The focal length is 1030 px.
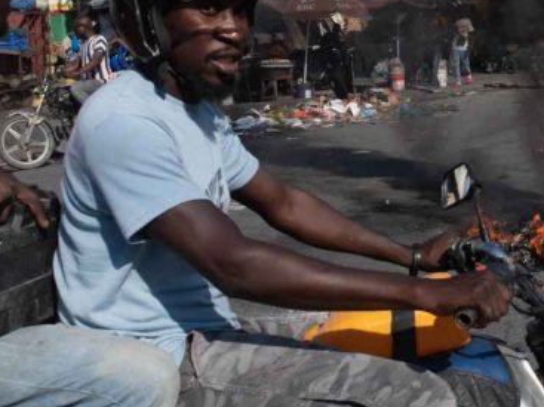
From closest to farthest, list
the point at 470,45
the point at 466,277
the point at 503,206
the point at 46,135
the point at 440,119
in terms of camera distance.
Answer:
the point at 466,277
the point at 503,206
the point at 470,45
the point at 46,135
the point at 440,119

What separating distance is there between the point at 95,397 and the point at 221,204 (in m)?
0.65

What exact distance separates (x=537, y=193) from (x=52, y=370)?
7297 mm

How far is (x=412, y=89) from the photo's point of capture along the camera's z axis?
20486mm

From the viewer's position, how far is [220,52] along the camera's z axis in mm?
2432

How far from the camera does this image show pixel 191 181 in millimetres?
2240

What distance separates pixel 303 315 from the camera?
8.98 feet

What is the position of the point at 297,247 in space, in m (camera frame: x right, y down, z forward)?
(0.19, 0.32, 7.53)

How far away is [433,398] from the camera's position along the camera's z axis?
2.13 m

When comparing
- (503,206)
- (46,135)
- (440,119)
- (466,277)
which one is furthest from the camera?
(440,119)

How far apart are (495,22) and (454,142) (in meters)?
5.14

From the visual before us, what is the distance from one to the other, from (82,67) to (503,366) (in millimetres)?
13414

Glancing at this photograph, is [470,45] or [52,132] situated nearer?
[470,45]

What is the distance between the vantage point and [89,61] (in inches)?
593

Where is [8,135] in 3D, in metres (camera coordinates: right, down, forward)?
(-3.24, -0.85, 13.56)

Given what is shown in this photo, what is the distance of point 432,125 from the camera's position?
625 inches

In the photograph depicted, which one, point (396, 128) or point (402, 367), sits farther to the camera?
point (396, 128)

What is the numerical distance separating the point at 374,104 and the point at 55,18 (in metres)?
12.1

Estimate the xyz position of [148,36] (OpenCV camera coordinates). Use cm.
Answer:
(-28, -39, 245)

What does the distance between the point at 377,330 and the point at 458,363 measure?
0.79 feet

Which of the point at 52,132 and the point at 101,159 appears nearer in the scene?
the point at 101,159

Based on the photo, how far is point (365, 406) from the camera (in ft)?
7.12

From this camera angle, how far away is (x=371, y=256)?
2.88 m
